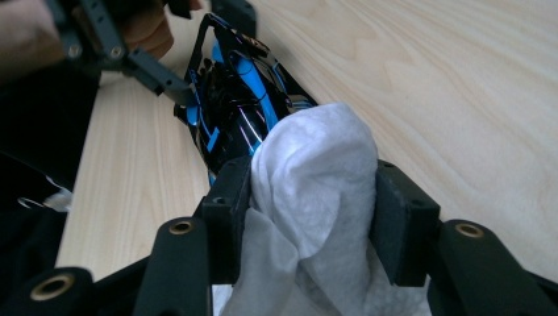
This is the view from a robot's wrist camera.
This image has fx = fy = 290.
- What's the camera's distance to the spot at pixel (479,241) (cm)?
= 6.0
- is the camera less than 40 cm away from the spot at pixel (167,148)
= yes
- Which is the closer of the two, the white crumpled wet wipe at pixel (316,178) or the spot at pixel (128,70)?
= white crumpled wet wipe at pixel (316,178)
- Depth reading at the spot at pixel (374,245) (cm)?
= 8.7
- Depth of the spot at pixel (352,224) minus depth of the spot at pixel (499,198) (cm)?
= -2.6
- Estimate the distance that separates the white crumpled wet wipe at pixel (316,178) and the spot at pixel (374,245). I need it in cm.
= 2.8
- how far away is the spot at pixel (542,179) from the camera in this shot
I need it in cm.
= 10.8
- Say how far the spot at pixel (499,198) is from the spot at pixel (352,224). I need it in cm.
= 6.9
